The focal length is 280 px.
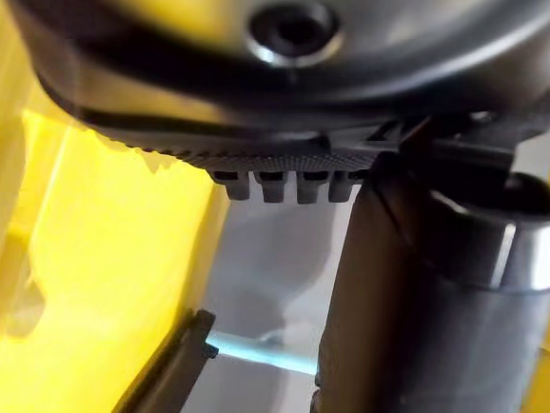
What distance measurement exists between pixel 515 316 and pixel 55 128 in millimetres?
161

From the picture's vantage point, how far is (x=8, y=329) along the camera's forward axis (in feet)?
0.403

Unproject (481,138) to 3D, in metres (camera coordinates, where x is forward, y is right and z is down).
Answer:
(0.050, 0.038, -0.012)

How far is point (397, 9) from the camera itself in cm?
4.0

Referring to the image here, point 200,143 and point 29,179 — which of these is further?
point 29,179

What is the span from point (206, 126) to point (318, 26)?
0.99 inches

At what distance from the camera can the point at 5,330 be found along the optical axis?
0.398 feet

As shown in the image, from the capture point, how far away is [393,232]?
0.165 ft

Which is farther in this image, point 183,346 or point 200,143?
point 183,346

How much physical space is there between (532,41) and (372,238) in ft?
0.128

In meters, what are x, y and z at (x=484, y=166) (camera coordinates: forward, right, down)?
(0.051, 0.039, -0.007)

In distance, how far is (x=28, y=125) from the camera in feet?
0.378

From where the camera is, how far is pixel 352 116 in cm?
4.9

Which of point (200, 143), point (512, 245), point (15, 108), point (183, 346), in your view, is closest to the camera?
point (512, 245)

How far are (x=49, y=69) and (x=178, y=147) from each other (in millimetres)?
25

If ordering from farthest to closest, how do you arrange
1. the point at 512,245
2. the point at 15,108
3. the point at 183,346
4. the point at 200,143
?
the point at 183,346 → the point at 15,108 → the point at 200,143 → the point at 512,245

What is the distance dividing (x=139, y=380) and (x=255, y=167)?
12.52 inches

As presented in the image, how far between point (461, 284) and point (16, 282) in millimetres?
160

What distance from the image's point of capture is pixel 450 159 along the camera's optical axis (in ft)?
0.166

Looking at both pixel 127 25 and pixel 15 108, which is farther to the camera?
pixel 15 108

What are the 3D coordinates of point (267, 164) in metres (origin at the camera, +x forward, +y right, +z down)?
(0.076, -0.002, -0.011)

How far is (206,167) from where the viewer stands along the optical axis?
3.32 inches

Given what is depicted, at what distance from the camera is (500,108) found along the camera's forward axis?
4.8 centimetres
